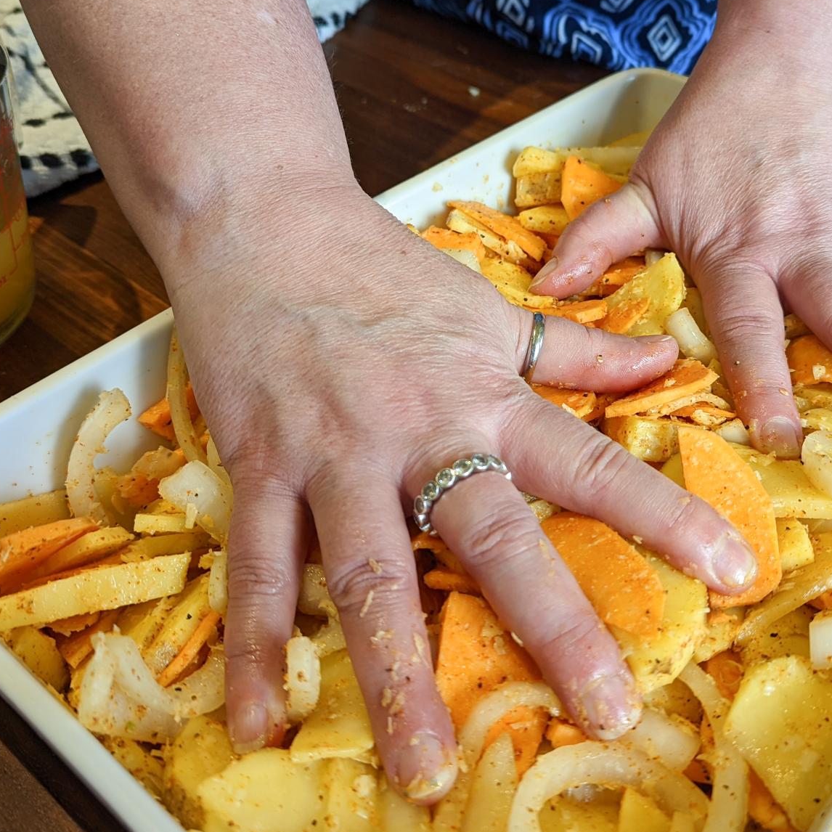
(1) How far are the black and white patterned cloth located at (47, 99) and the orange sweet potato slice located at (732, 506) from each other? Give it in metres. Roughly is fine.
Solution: 0.32 metres
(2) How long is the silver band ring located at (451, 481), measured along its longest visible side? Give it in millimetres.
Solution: 22 millimetres
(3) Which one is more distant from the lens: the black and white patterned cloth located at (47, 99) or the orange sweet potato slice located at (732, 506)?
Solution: The black and white patterned cloth
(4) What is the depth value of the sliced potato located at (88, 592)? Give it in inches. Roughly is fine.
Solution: 12 inches
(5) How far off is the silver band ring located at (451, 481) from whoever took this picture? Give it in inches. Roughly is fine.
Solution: 12 inches
